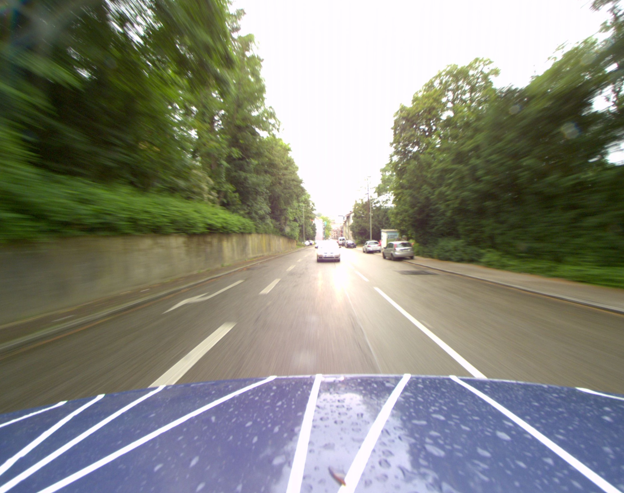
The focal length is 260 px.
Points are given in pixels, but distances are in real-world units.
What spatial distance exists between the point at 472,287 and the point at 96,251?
1179cm

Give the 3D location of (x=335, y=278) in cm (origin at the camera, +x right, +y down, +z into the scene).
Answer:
(103, 137, 1123)

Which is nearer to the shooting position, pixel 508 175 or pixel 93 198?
pixel 93 198

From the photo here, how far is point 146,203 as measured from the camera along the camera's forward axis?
9343 millimetres

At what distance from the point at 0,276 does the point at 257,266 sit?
1353cm

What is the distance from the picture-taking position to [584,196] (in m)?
7.75

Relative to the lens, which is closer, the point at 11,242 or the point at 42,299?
the point at 11,242

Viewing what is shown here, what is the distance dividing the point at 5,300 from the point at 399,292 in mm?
9206

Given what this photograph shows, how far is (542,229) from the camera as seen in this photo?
9.16m

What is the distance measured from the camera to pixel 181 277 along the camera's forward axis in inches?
455

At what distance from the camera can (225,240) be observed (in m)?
16.7

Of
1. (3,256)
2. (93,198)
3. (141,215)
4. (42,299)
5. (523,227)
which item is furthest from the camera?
(523,227)

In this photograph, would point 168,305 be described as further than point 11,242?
Yes

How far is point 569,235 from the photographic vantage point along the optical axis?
8.29 m

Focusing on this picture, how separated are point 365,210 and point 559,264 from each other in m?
57.4

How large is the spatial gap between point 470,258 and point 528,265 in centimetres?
426

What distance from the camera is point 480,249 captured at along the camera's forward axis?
541 inches

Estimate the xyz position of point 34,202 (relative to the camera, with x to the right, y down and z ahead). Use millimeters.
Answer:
(-6032, -964, 5862)

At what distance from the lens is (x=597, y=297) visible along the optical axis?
22.0ft

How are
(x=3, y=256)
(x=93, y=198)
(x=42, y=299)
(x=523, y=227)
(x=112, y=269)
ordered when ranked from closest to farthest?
(x=3, y=256) → (x=42, y=299) → (x=93, y=198) → (x=112, y=269) → (x=523, y=227)

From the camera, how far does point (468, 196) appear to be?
11.8m

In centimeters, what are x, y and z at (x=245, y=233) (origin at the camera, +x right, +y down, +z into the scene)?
(-519, -99, 2068)

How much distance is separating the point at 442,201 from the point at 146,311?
1891cm
